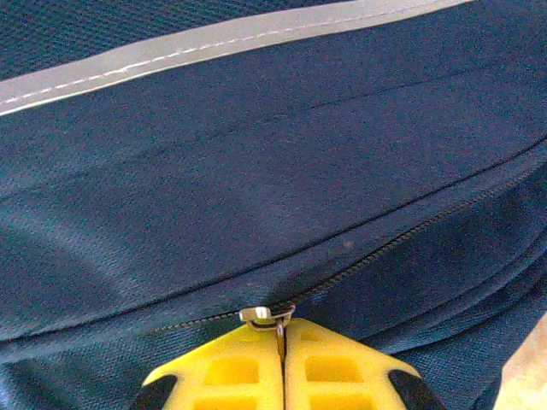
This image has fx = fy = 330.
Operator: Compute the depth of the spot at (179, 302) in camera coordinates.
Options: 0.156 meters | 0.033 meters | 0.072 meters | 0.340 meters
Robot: 0.072 meters
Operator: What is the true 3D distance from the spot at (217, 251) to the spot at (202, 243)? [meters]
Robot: 0.004 meters
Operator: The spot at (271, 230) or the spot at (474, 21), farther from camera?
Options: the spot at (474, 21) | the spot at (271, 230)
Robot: the spot at (474, 21)
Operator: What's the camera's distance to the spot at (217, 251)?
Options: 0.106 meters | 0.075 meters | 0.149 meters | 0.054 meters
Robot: 0.075 meters
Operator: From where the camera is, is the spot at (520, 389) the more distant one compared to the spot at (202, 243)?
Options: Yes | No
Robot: Yes
